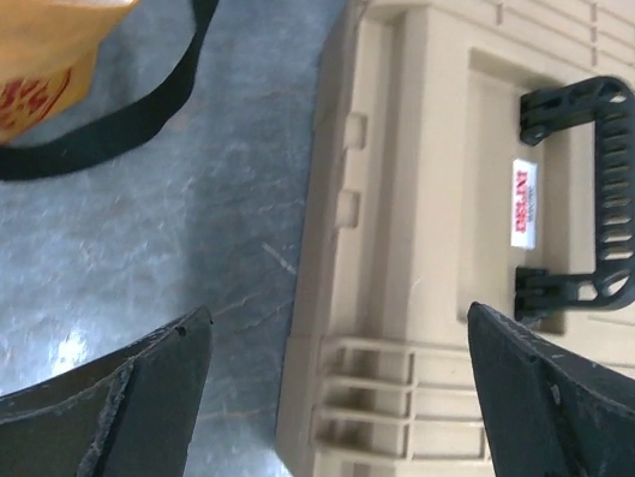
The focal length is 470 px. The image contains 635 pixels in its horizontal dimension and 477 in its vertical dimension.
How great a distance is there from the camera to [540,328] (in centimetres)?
28.1

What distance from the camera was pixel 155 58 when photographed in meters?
0.442

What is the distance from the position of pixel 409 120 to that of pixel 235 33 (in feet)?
0.912

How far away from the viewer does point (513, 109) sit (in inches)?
12.39

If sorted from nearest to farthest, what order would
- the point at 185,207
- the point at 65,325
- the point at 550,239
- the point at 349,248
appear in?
the point at 349,248, the point at 550,239, the point at 65,325, the point at 185,207

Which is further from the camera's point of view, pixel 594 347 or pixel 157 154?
pixel 157 154

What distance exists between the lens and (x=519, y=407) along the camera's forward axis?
0.103m

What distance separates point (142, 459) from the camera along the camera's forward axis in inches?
3.90

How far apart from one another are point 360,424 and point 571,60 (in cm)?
27.4

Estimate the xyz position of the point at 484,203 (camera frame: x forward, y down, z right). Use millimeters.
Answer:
(292, -22, 105)

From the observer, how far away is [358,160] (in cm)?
28.0

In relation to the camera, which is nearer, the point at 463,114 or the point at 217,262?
the point at 463,114

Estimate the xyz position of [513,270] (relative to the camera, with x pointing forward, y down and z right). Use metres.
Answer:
(0.291, 0.021, 0.124)

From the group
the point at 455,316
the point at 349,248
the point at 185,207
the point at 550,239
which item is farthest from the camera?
the point at 185,207

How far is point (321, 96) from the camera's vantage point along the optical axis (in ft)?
1.562

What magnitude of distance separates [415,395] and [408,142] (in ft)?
0.452

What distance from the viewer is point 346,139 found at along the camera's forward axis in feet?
0.934

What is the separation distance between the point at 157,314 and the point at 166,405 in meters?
0.307

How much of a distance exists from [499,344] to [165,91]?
0.298m

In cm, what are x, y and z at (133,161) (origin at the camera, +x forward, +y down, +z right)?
(41.9, -6.6, -15.8)

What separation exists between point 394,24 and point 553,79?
114 mm

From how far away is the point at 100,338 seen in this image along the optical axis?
1.263ft
